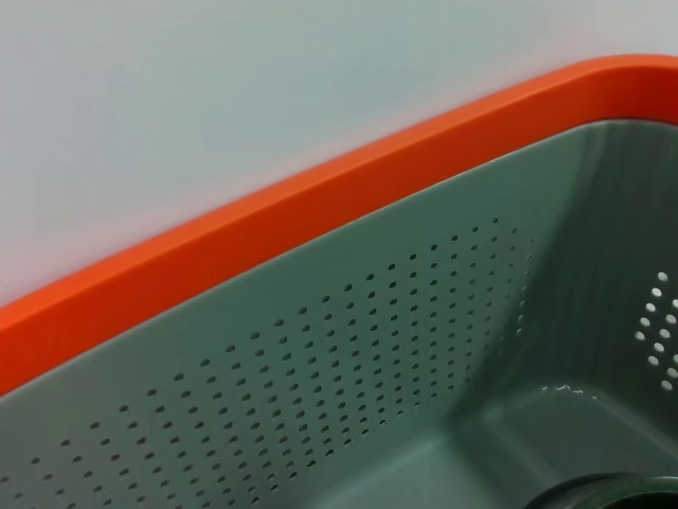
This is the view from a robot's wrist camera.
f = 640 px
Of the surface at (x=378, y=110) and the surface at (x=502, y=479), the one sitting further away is the surface at (x=502, y=479).
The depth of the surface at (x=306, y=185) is 0.211 m.
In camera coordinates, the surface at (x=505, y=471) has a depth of 0.323 m.
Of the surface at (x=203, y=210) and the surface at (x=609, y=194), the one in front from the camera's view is the surface at (x=203, y=210).
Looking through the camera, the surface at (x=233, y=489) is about 0.278 m away.
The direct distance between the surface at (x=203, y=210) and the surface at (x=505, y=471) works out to 0.211 m.
